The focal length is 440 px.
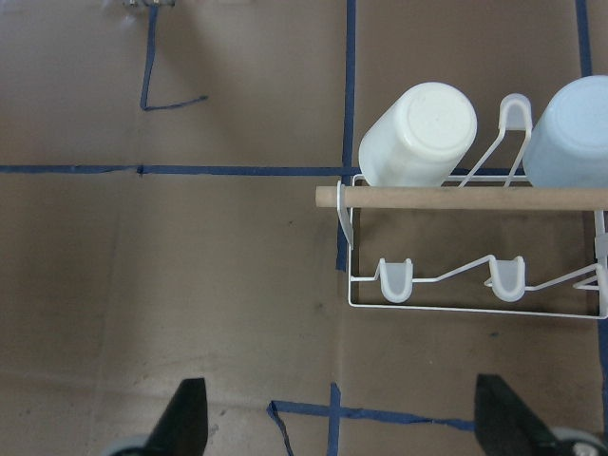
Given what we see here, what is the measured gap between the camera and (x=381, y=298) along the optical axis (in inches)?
17.10

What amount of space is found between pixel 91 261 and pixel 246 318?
0.192 metres

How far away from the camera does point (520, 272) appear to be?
0.269 metres

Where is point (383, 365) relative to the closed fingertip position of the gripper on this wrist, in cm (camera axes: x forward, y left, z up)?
(26.4, -6.2, -7.4)

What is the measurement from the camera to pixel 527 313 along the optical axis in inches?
16.00

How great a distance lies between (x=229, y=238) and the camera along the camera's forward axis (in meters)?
0.473

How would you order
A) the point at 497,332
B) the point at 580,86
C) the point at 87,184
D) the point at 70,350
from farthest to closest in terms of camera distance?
the point at 87,184
the point at 70,350
the point at 497,332
the point at 580,86

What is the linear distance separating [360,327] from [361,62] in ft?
0.933

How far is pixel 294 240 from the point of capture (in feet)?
1.513

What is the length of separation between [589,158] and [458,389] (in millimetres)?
236

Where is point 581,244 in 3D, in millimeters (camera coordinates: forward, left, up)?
(412, -258, -16)

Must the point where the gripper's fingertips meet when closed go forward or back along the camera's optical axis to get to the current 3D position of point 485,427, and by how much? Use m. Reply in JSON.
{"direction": "back", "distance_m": 0.023}

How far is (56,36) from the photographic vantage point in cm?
56.1

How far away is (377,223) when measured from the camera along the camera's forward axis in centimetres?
44.9

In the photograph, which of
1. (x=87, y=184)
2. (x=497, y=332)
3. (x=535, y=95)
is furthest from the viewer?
(x=87, y=184)

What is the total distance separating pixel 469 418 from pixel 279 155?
320 mm

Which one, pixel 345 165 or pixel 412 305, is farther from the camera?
pixel 345 165

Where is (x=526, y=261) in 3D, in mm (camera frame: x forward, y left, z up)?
(418, -209, -32)

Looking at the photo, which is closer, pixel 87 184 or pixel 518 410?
pixel 518 410

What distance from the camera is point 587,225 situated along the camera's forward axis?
415 mm

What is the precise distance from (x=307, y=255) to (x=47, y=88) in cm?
39.2

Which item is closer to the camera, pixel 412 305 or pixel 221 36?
pixel 412 305

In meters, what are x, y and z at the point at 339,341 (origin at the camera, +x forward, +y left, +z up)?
(0.435, -0.033, -0.112)

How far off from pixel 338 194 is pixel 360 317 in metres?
0.200

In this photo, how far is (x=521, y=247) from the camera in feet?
1.381

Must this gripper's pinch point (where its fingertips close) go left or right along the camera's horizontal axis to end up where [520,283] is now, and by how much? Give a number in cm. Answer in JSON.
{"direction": "right", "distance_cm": 11.7}

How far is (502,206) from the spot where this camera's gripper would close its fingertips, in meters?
0.164
